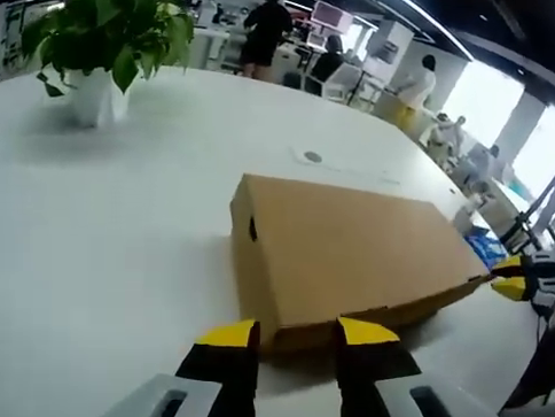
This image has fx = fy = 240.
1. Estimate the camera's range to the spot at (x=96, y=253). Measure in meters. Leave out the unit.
0.210
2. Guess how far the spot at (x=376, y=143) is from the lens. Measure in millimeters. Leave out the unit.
760
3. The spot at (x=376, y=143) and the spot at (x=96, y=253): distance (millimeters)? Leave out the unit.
818
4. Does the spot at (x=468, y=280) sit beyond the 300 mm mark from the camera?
no
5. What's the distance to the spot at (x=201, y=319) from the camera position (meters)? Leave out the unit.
0.205
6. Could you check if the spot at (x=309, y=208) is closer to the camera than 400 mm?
yes
